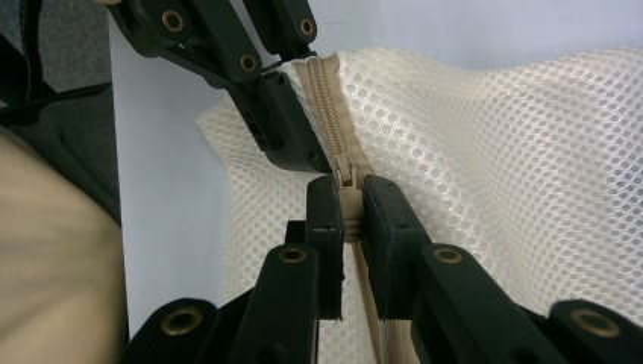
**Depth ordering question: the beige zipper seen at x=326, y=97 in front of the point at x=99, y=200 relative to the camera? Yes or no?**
Yes

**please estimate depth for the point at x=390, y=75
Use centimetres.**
10.0 cm

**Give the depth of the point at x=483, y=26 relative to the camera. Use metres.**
0.177 m

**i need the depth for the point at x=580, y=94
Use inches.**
5.8 in

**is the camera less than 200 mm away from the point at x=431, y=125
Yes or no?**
Yes

